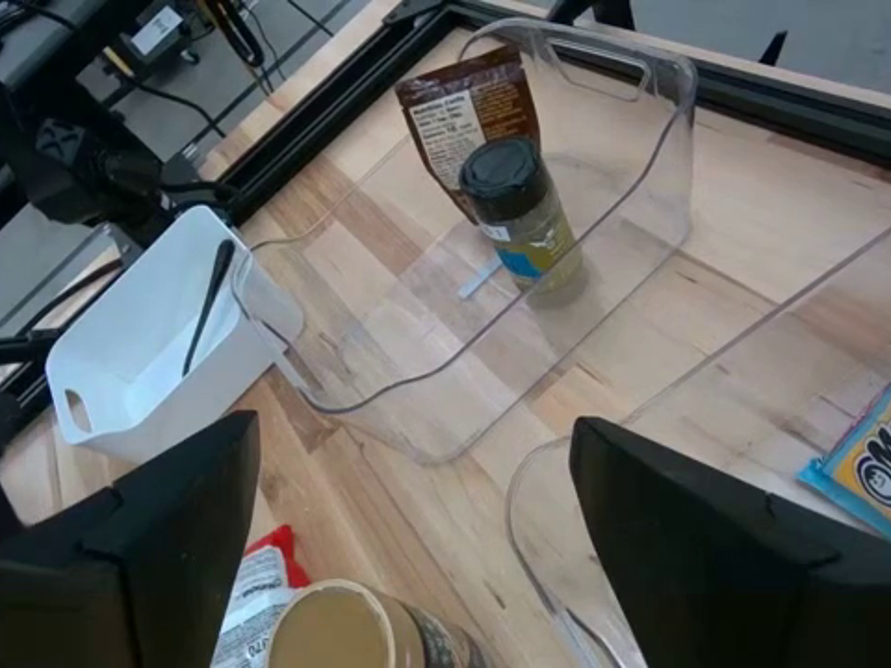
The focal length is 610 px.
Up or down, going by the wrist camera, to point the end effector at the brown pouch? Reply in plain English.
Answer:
Shift up, then it points at the brown pouch.
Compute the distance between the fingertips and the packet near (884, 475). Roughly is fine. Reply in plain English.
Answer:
Around 9 inches, I'd say.
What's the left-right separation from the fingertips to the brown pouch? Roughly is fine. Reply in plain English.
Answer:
About 2 inches to the right.
